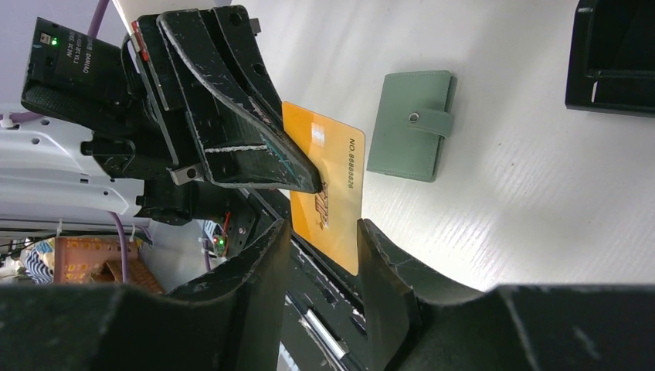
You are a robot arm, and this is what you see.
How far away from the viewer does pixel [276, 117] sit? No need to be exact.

18 centimetres.

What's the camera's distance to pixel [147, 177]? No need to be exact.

33 centimetres.

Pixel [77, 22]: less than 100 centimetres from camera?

Yes.

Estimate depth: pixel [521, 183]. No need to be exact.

26 centimetres.

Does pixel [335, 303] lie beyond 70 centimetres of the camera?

No.

